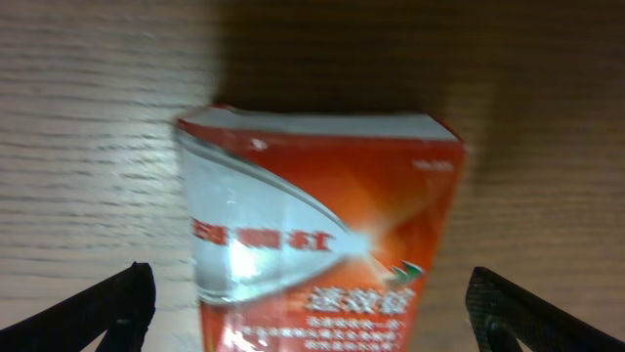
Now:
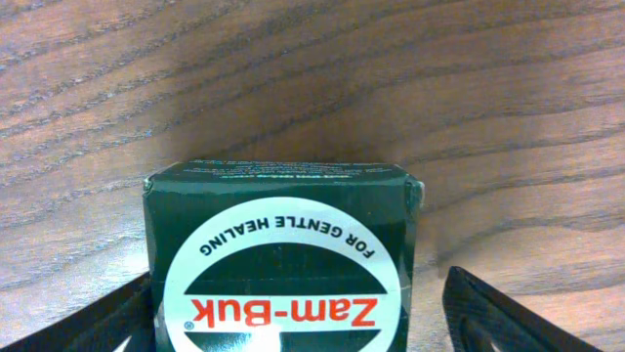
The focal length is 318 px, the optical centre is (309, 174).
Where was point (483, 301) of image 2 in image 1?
on the gripper
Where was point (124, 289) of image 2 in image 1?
on the gripper
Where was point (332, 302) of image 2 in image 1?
out of view
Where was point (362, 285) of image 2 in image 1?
moved
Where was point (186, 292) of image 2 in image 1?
moved
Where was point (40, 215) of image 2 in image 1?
out of view
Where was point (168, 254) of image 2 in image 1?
moved
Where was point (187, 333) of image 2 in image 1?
moved
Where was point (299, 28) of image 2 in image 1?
out of view
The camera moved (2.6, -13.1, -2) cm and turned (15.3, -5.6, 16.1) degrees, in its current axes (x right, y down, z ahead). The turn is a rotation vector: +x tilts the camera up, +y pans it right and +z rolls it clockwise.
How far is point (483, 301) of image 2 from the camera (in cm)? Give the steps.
In image 1: it moves with the camera, so can't triangulate
Estimated depth ≈ 7.5 cm
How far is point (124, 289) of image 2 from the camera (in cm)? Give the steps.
In image 1: it moves with the camera, so can't triangulate
Estimated depth ≈ 7.4 cm
